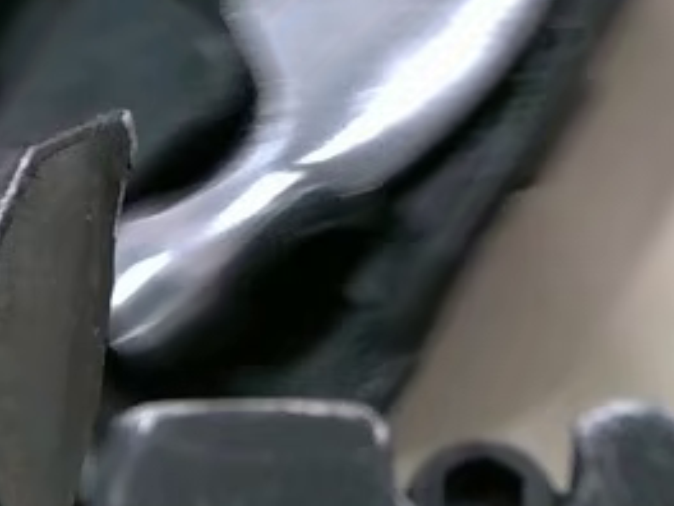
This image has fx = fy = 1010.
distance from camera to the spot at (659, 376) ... 13 centimetres.
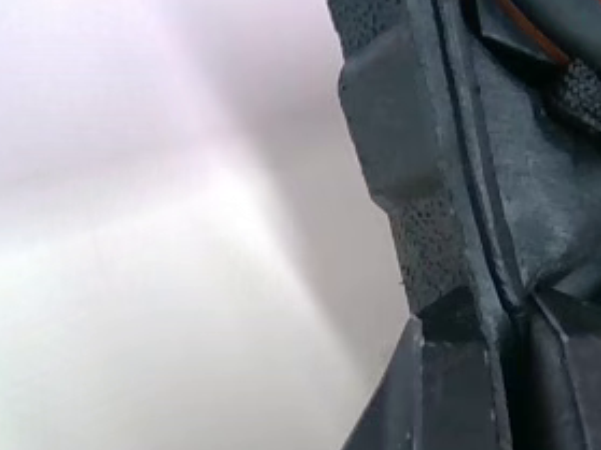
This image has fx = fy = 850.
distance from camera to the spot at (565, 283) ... 10 centimetres.
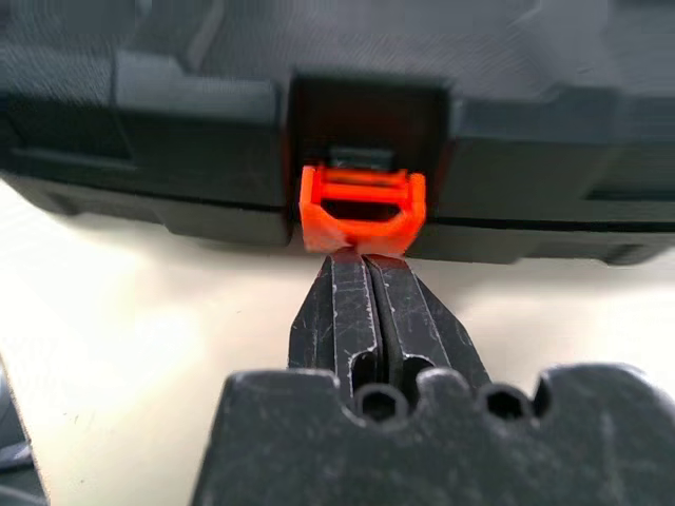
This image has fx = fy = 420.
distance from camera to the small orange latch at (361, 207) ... 10 centimetres.
